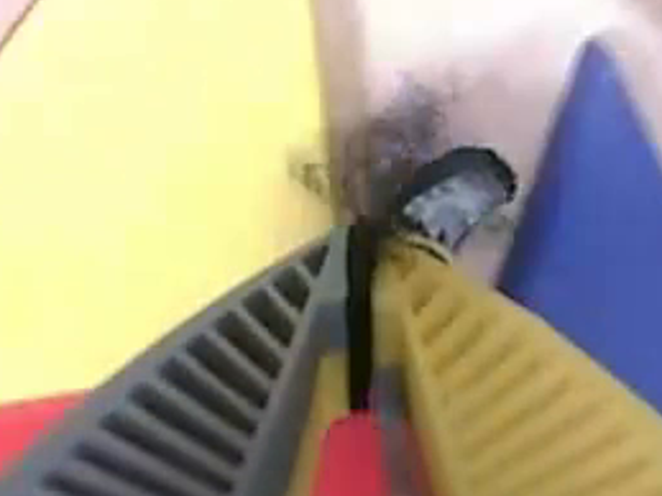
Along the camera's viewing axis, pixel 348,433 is 13.6 cm out.
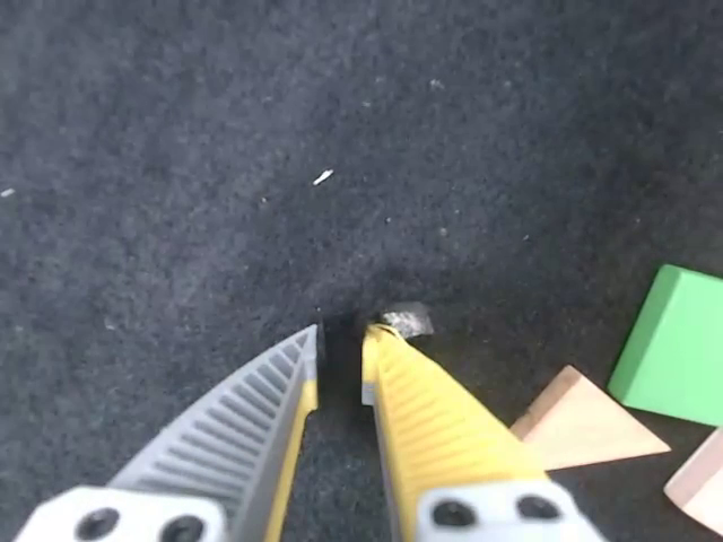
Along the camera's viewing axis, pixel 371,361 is 11.2 cm out.
